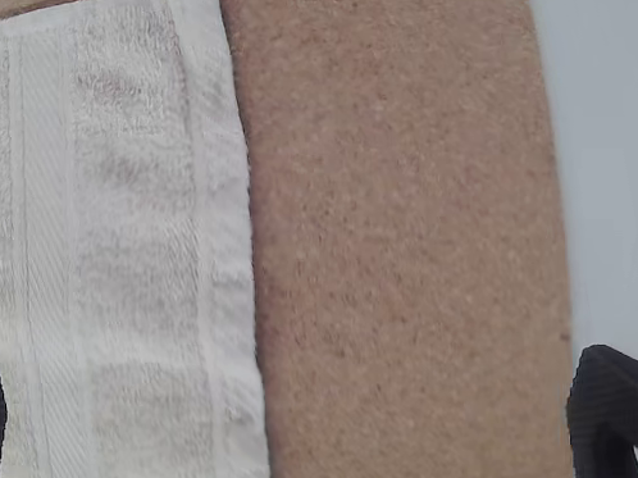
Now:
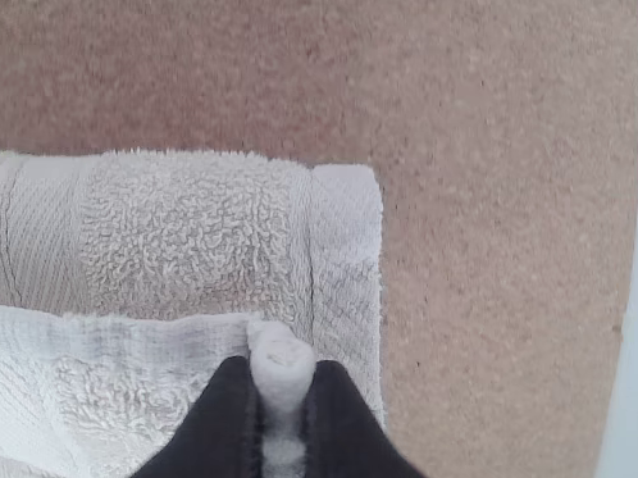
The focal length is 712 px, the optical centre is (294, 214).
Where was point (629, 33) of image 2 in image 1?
[535, 68]
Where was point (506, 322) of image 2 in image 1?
[451, 343]
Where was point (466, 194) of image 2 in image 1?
[396, 240]
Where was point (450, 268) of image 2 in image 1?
[391, 304]
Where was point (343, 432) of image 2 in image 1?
on the gripper
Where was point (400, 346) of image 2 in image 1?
[359, 373]
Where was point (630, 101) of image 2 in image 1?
[544, 130]
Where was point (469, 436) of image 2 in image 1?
[435, 445]
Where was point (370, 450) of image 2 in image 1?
on the gripper
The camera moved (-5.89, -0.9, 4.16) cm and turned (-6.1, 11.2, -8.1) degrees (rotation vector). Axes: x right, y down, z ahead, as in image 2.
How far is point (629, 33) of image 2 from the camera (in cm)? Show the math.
Match in image 1: (535, 68)
Lens distortion: too large to triangulate
Depth ≈ 19.1 cm
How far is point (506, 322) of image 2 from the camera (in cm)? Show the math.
Match in image 1: (451, 343)
Lens distortion: too large to triangulate
Depth ≈ 19.3 cm
